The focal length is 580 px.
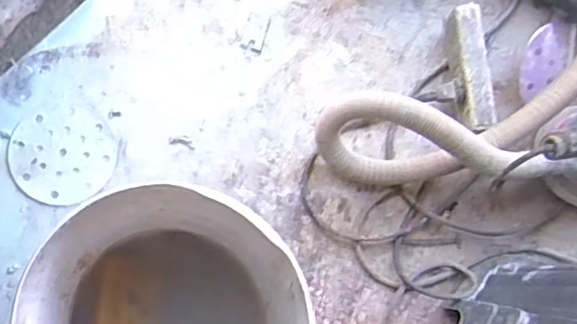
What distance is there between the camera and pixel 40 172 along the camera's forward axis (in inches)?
28.89

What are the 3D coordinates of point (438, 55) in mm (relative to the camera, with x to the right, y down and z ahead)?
(202, -147, 881)

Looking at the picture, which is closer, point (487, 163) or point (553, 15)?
point (487, 163)

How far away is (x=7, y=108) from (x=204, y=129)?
27.4 cm

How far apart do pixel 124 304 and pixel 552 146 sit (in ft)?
1.636

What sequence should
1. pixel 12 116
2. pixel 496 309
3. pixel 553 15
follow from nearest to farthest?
pixel 496 309, pixel 12 116, pixel 553 15

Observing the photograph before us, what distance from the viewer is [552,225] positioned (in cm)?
85.7

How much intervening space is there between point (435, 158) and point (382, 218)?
0.100 metres

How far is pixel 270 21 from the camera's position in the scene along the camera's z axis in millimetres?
854

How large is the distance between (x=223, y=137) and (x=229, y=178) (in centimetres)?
5.9

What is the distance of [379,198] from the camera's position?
80.7cm

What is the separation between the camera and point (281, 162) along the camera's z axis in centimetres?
80.3

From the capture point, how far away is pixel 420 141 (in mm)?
846

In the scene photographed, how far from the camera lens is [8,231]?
27.81 inches

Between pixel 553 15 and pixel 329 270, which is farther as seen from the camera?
pixel 553 15

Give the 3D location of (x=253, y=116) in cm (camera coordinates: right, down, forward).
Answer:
(-5.2, -6.2, 81.5)

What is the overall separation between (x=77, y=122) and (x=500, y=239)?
0.588 metres

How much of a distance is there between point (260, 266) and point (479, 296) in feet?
1.083

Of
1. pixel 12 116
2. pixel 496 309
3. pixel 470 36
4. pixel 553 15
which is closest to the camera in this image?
pixel 496 309

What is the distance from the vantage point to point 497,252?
2.667ft

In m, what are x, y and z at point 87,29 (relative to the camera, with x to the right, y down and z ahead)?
(-0.288, -0.190, 0.804)

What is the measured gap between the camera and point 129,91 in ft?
2.587
